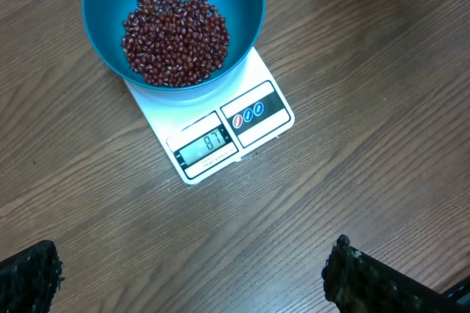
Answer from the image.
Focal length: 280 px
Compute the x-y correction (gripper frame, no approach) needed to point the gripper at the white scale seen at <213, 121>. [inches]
0.7 inches right, 1.4 inches down.
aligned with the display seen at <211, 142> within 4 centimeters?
No.
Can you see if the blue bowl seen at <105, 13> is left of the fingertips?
Yes.
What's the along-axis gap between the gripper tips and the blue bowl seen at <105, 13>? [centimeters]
About 25.3 centimeters.
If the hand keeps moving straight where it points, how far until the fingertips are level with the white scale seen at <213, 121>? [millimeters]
About 245 millimeters.
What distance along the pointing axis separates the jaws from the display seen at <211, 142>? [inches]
About 9.3 inches.
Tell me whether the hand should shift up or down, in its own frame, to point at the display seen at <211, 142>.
Down.
